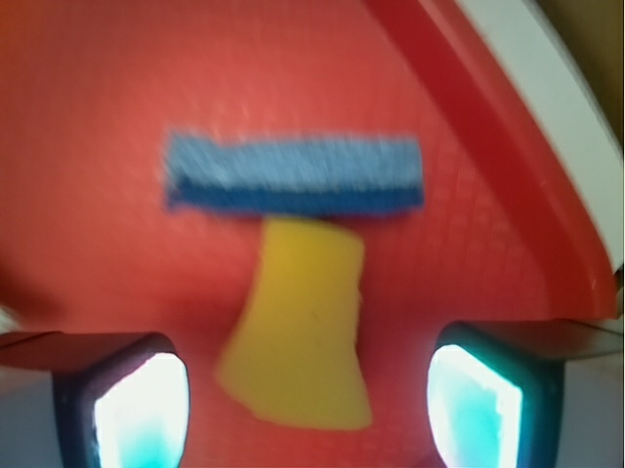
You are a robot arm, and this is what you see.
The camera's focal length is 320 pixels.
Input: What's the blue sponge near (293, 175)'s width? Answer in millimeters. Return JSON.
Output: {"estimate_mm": 18}
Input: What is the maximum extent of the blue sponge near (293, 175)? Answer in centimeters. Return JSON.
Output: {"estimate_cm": 6.2}
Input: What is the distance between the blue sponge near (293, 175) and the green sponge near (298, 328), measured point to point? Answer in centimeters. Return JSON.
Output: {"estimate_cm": 3.8}
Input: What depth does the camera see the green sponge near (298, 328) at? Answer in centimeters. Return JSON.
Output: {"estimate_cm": 8.1}
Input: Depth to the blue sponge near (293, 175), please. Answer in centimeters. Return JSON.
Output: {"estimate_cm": 7.7}
